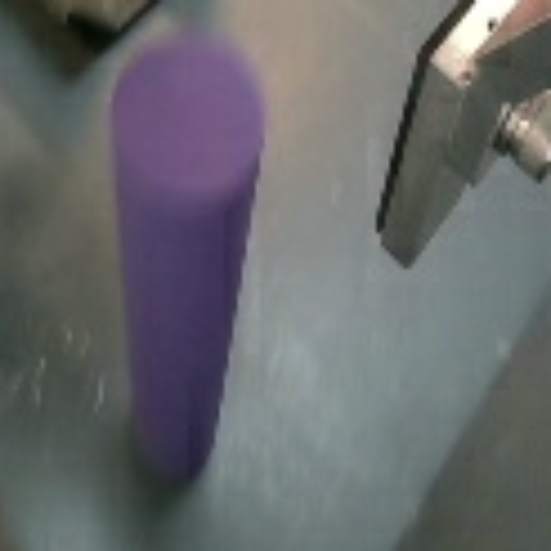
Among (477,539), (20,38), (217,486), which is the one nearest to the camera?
(477,539)

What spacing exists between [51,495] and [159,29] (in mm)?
174

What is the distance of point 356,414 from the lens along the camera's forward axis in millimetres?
285

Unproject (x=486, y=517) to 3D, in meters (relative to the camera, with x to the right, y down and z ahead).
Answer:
(0.070, 0.060, 0.249)

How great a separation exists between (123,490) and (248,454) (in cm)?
4.8

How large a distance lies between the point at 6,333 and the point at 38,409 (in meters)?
0.028

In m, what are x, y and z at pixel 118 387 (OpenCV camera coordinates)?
(-0.062, 0.033, 0.274)

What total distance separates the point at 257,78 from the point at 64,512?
6.78 inches

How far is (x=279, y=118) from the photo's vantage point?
1.079 ft

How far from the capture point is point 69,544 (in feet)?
0.830

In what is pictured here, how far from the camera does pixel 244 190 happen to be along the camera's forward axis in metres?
0.141

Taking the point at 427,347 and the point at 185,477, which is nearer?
the point at 185,477

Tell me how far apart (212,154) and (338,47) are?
22.6 centimetres

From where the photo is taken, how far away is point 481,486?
0.259 meters

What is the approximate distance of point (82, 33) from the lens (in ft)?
1.086

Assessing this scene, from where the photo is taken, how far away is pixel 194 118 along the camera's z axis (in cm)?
14.0

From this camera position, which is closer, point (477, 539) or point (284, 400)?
point (477, 539)

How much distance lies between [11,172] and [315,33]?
15.8cm

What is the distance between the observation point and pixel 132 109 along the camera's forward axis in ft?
0.457

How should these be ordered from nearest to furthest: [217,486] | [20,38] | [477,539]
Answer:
[477,539] → [217,486] → [20,38]

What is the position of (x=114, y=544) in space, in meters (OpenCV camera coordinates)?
(-0.058, 0.072, 0.255)

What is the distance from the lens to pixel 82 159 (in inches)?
12.09

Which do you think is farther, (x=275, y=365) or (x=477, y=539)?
(x=275, y=365)
